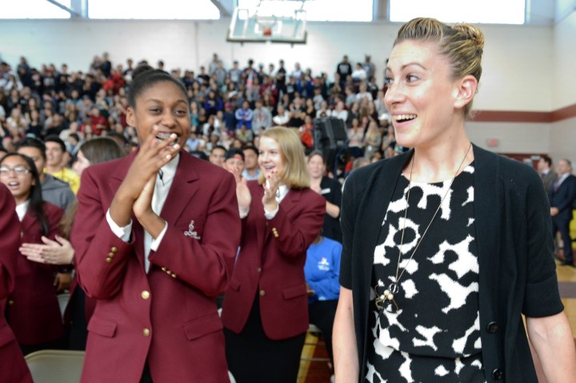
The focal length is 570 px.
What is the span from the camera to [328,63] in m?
19.1

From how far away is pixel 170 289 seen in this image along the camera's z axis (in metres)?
1.73

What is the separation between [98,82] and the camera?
58.5 ft

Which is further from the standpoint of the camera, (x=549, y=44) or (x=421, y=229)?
(x=549, y=44)

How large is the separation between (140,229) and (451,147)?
94 centimetres

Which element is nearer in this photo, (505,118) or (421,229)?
(421,229)

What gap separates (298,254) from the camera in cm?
293

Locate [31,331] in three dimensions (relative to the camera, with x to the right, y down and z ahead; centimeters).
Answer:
(-126, 69, 283)

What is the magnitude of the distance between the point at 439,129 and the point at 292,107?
15.4 meters

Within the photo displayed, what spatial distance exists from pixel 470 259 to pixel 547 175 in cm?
1064

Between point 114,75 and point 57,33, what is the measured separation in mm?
3588

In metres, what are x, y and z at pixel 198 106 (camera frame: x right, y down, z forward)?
(-2.65, -2.49, 16.88)

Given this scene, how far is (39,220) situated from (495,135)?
17316 millimetres

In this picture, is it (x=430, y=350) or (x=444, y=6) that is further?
(x=444, y=6)

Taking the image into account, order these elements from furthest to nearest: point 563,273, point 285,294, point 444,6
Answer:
point 444,6, point 563,273, point 285,294

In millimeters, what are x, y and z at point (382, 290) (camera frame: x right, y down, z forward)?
(228, 241, 1395)

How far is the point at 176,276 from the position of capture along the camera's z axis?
1.69 meters

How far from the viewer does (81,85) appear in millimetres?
17781

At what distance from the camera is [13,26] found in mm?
19719

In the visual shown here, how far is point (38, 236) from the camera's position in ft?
9.84

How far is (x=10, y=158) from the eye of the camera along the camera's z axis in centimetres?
307

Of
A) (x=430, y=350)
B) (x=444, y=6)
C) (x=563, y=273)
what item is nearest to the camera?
(x=430, y=350)

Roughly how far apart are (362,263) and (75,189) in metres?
4.18
